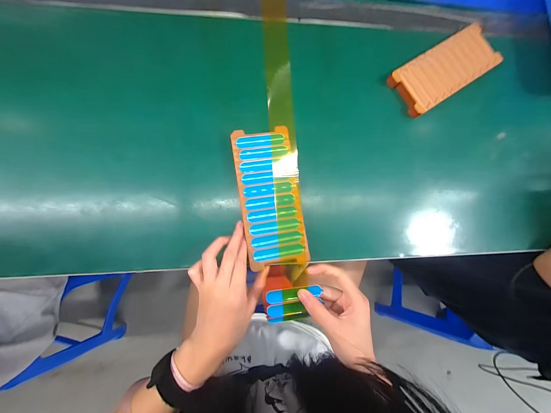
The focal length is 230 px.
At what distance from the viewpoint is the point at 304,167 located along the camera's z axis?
0.31m

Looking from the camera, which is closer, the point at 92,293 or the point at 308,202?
the point at 308,202

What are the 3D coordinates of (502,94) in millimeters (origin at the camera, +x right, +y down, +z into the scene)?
(361, -178, 369)

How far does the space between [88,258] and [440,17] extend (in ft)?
2.01

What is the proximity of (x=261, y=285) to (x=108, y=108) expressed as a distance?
0.955 feet

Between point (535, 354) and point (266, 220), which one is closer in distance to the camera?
point (266, 220)

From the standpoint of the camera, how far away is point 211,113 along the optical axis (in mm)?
320

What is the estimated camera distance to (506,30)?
383 millimetres

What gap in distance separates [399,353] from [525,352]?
2.484 ft

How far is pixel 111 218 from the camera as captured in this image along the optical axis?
28.0 centimetres

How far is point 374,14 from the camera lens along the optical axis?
14.05 inches

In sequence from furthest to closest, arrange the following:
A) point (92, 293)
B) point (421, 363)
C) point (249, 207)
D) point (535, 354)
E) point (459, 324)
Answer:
point (421, 363) > point (92, 293) > point (459, 324) > point (535, 354) > point (249, 207)

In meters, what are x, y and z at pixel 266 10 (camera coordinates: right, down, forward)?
(-0.010, -0.214, 0.253)

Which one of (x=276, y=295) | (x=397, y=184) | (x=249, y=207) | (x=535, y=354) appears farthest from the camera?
(x=535, y=354)

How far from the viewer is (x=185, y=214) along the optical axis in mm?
289

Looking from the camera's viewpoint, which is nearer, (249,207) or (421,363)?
(249,207)

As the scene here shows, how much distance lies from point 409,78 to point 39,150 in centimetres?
49.2

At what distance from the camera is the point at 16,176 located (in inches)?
10.82

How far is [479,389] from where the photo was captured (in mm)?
943

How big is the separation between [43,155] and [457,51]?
58.5 centimetres

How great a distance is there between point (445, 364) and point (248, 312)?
4.112ft

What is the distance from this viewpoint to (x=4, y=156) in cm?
27.2

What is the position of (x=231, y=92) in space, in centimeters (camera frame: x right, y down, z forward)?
(-6.2, -16.1, 32.8)
